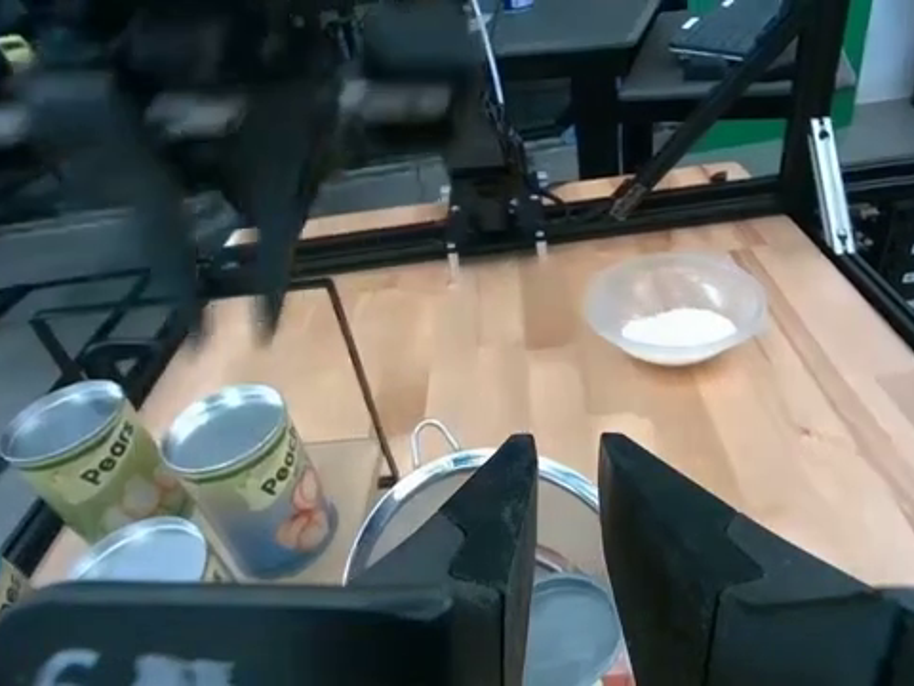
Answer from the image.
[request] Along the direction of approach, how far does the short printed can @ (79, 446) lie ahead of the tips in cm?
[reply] 20.8 cm more.
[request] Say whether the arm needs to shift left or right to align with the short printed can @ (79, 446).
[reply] left
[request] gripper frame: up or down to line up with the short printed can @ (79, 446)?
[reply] Go down.
